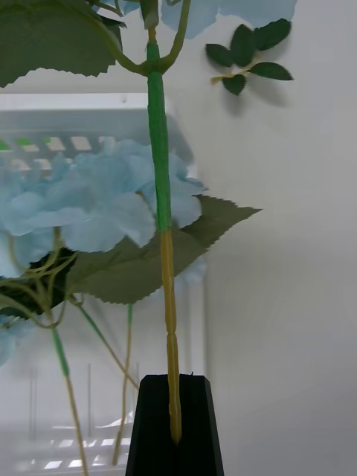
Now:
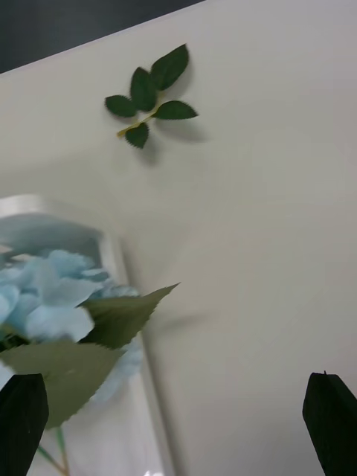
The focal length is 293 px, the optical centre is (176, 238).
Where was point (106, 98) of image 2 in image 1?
[207, 44]
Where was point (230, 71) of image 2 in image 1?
[322, 50]
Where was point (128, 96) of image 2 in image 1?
[228, 47]
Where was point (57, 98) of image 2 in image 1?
[162, 32]
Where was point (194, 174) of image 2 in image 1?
[271, 132]
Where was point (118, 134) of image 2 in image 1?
[212, 79]
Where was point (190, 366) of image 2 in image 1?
[233, 294]
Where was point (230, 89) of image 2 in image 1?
[318, 66]
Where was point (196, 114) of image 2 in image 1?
[291, 78]
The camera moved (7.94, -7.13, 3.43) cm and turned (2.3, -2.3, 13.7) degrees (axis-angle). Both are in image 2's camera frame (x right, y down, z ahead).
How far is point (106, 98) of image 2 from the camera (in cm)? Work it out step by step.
Same point in image 1: (207, 44)
Lens distortion: small
With the camera's turn undone = (207, 44) rotated by (-2.3, 2.3, -13.7) degrees = (173, 57)
Shift in x = 173 - 106 = 67 px
Pixels from centre = 173 - 176 = -3 px
Depth = (focal length * move right - pixels from centre * move ahead) / shift = (293 * 7.94 - (-3) * 3.43) / 67 = (2326.42 - (-10.29)) / 67 = 2336.71 / 67 = 34.9 cm
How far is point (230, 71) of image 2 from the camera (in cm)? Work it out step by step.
Same point in image 1: (322, 50)
Lens distortion: small
With the camera's turn undone = (322, 50) rotated by (-2.3, 2.3, -13.7) degrees = (285, 33)
Shift in x = 285 - 230 = 55 px
Pixels from centre = 285 - 176 = 109 px
Depth = (focal length * move right - pixels from centre * move ahead) / shift = (293 * 7.94 - 109 * 3.43) / 55 = (2326.42 - 373.87) / 55 = 1952.55 / 55 = 35.5 cm
